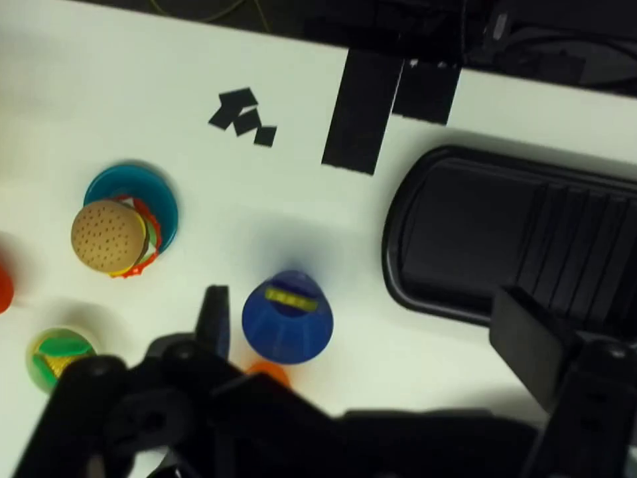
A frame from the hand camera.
Query: Point to a black tray.
Result: (x=460, y=245)
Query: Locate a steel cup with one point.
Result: Can't see any steel cup
Query: Can you see a blue cup? Return a boolean.
Result: True
